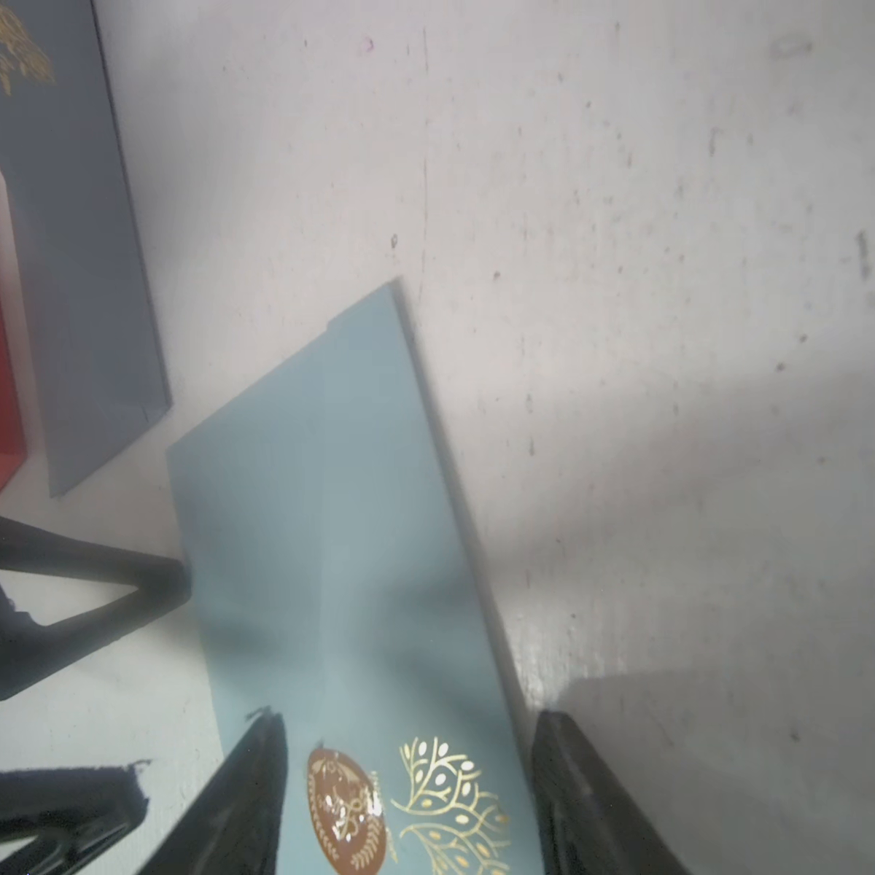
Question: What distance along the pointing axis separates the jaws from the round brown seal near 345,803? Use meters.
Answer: 0.012 meters.

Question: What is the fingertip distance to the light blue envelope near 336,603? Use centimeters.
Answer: 3.6 centimeters.

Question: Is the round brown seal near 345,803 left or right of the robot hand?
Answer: Left.

